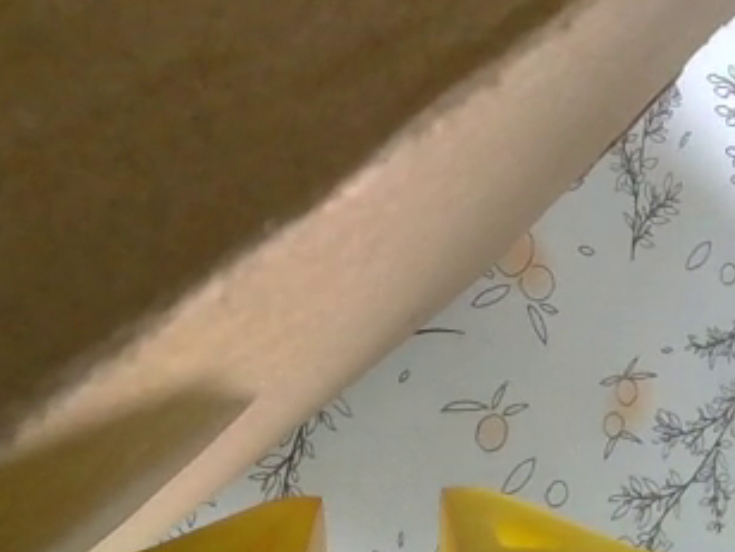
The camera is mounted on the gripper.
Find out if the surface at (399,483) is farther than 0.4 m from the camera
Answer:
nope
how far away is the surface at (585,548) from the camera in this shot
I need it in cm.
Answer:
7.9 cm
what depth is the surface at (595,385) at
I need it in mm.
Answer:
228 mm
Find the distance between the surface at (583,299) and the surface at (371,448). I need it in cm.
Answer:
6.6 cm
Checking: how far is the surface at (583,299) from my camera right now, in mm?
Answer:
229 mm
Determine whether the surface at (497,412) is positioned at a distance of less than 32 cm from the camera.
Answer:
yep
